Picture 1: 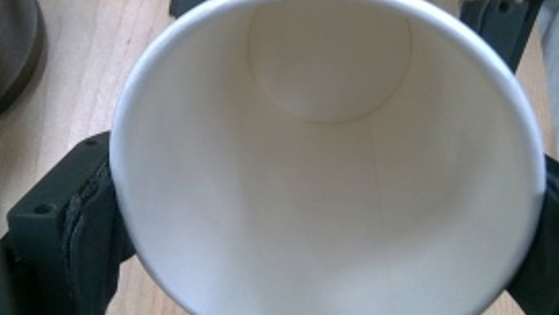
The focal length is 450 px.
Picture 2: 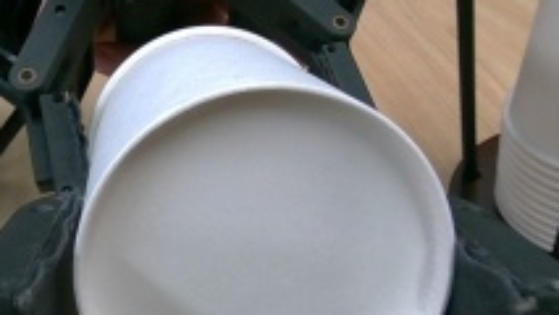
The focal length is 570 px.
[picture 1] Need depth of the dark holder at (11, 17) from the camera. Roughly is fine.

Around 190 mm

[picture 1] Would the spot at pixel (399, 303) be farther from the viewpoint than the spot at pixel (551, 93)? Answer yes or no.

No

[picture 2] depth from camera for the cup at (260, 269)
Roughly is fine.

Around 81 mm

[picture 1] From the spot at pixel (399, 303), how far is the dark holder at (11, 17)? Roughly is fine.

Around 197 mm

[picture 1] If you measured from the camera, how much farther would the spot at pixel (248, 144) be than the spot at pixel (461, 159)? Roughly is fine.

Around 32 mm

